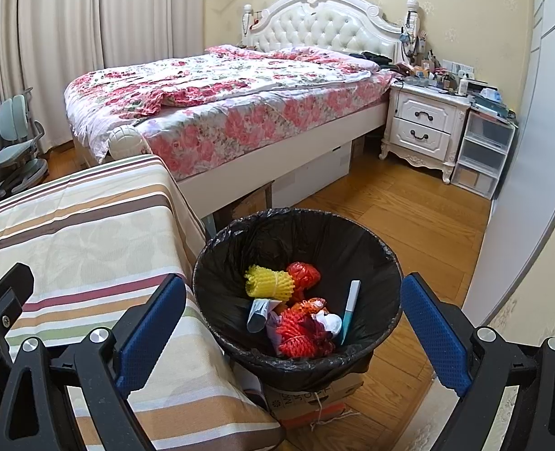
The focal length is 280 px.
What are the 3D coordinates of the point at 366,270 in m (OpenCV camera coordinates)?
(0.129, 0.067, 0.392)

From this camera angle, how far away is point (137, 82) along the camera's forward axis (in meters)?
1.21

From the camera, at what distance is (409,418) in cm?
59.3

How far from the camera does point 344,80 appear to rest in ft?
4.01

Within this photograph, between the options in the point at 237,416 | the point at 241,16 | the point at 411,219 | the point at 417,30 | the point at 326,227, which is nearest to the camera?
the point at 237,416

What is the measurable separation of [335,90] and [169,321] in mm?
1288

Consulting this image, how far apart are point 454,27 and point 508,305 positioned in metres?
1.98

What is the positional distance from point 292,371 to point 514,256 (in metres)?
0.57

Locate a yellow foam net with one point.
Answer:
(268, 281)

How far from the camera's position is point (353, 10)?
167.5 cm

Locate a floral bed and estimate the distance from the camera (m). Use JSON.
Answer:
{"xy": [225, 108], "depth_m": 0.814}

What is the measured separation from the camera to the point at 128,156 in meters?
0.60

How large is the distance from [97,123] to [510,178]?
1611mm

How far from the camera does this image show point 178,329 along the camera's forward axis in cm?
21.1

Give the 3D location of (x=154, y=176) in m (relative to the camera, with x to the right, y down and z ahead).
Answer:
(-0.195, -0.074, 0.408)

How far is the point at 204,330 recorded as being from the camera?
0.23 meters

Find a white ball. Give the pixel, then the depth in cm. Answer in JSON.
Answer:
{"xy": [126, 142], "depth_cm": 58.3}

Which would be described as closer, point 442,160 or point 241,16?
point 442,160

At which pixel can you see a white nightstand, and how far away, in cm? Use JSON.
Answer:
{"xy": [425, 126], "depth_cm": 147.9}

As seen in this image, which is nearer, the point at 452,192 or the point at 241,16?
the point at 452,192

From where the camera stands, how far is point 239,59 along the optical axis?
76.00 inches

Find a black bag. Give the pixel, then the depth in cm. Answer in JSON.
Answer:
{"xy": [221, 257], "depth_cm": 40.0}
